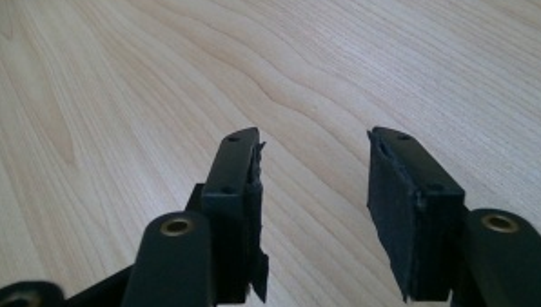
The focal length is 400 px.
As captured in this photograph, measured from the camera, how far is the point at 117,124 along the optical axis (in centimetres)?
23.1

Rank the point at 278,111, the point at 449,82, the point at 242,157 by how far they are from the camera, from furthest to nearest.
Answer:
the point at 278,111 → the point at 449,82 → the point at 242,157

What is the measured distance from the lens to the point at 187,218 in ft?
0.243

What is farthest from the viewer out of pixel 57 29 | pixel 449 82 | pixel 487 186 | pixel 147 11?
pixel 57 29

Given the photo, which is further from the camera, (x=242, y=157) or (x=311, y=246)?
(x=311, y=246)

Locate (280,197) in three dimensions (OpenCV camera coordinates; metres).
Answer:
(0.005, 0.020, 0.183)

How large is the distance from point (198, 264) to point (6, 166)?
0.238 meters

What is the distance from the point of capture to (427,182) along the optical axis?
0.073 m

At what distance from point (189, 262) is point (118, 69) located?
8.44 inches

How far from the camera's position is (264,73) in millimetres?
212

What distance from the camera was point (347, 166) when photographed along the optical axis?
0.584ft

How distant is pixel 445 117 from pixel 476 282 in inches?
4.89

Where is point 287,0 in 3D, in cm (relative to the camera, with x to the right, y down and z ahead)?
(1.0, -9.0, 22.7)

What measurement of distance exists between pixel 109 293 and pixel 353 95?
0.489ft

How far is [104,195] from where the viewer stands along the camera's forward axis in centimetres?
21.4

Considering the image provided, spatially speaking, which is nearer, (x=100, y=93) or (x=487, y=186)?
(x=487, y=186)

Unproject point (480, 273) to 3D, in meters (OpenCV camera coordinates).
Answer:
(0.033, 0.019, 0.062)

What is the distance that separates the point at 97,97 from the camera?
245 millimetres

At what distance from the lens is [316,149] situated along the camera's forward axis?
186 mm

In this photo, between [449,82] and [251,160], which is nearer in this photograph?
[251,160]

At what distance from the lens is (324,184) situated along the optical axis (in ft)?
0.585

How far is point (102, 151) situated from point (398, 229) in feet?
0.623
